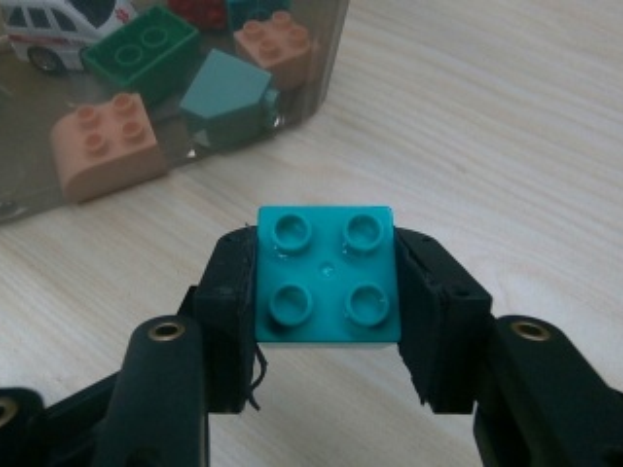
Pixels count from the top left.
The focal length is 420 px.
**If the arm swaps the places of the orange brick at (108, 158) and the teal brick at (326, 273), which way does the teal brick at (326, 273) travel in the image, left or right?**
left

**Which side border of the image, right or left, has less space between it and the orange brick at (108, 158)?**
left

